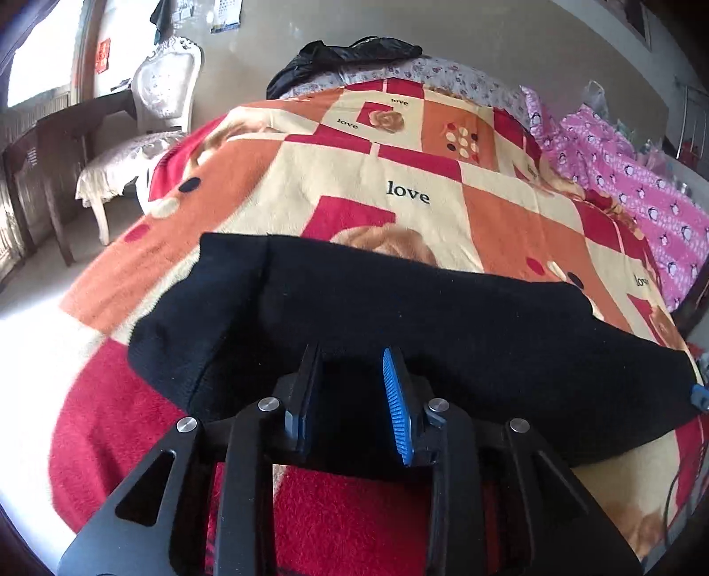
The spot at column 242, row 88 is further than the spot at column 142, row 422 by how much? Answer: ~929 mm
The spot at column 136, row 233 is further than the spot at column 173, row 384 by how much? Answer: ~124 mm
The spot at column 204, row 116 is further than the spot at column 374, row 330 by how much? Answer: ~944 mm
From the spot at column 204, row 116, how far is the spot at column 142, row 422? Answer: ~1566 mm
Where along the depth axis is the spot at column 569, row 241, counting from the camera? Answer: ~330 mm
